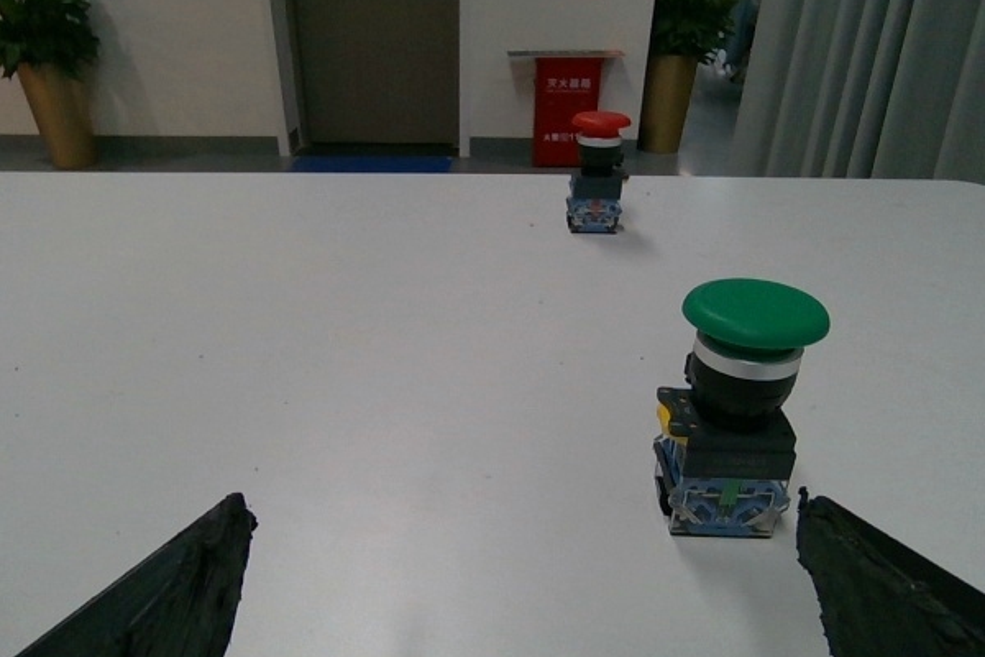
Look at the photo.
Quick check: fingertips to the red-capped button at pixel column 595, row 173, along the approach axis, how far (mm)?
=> 368 mm
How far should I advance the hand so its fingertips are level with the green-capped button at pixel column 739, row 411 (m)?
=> 0.083 m
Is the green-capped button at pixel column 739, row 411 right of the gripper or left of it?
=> right
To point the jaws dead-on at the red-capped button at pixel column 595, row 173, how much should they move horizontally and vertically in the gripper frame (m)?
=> 0.081 m right, 0.037 m down
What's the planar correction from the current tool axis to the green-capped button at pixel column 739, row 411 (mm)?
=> 74 mm right, 37 mm down
